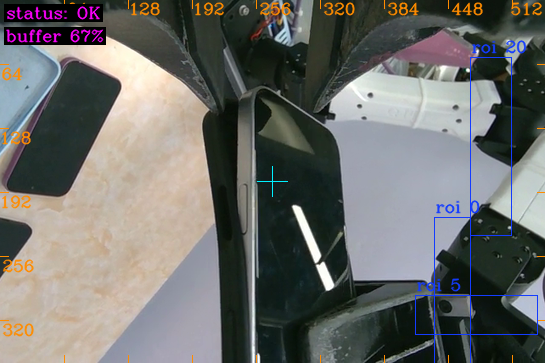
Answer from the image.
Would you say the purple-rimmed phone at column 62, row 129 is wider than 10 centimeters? no
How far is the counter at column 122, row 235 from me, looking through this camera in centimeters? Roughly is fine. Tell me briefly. Roughly 53 centimeters from the viewpoint.
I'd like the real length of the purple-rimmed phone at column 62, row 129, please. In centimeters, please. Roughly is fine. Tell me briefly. Somewhere around 15 centimeters.
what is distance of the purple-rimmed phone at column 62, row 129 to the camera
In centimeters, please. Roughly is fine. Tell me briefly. Approximately 37 centimeters.
